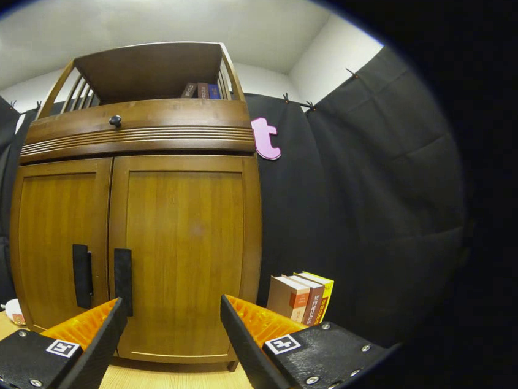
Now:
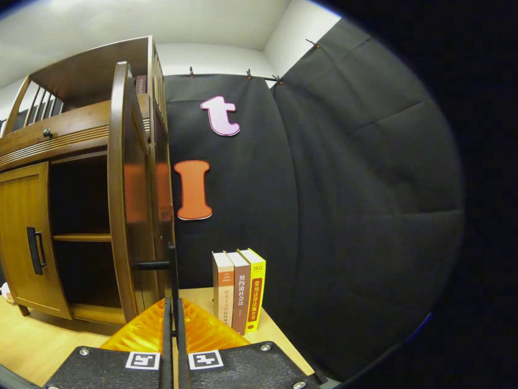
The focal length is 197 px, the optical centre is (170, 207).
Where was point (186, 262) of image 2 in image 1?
hidden
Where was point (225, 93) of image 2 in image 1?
[266, 115]
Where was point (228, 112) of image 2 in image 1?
[270, 135]
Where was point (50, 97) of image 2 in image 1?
[89, 91]
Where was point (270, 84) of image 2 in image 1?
[304, 110]
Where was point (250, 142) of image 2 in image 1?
[290, 168]
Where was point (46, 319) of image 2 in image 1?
hidden
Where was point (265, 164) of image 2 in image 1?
[303, 189]
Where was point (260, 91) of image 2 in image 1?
[297, 116]
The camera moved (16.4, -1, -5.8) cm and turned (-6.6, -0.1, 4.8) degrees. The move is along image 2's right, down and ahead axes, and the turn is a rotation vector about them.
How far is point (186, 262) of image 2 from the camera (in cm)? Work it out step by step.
In image 1: hidden, so can't triangulate
Estimated depth ~ 80.5 cm
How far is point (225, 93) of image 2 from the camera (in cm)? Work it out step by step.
In image 1: (266, 115)
Lens distortion: too large to triangulate
Estimated depth ~ 80.5 cm
